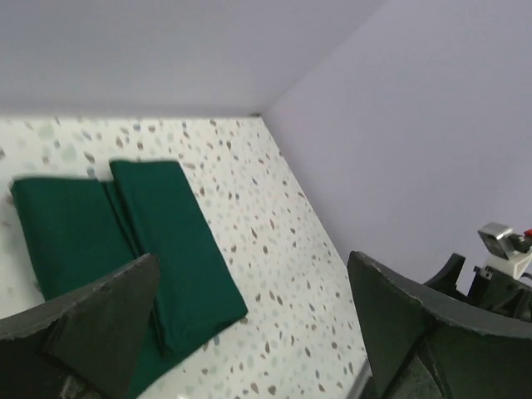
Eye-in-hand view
What's the fingertip-to-target distance if the target is the dark green cloth at (x=86, y=226) in millimeters?
367
